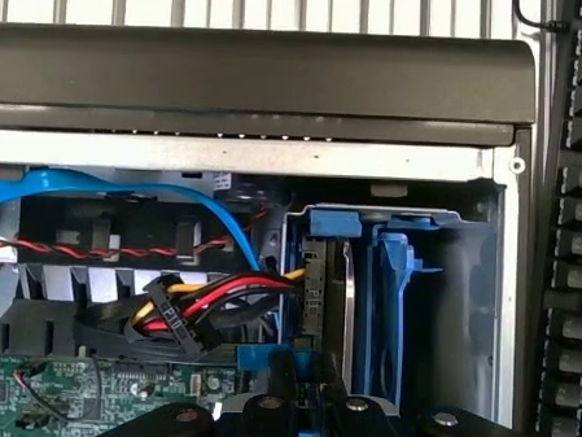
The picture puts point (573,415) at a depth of 29.9 centimetres.
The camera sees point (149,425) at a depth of 9.4 centimetres.
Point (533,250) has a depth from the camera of 33.1 centimetres.
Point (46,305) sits 22.7 centimetres from the camera.
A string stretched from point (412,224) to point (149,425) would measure 13.1 centimetres.
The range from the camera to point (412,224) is 19.6 centimetres.
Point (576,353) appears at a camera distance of 29.8 centimetres.
